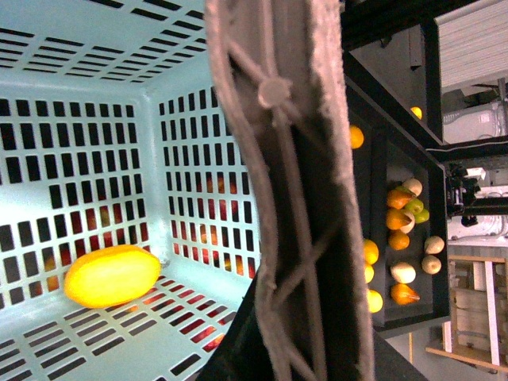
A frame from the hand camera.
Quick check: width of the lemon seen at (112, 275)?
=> 5.3 centimetres
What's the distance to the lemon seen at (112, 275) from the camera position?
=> 27.6 centimetres
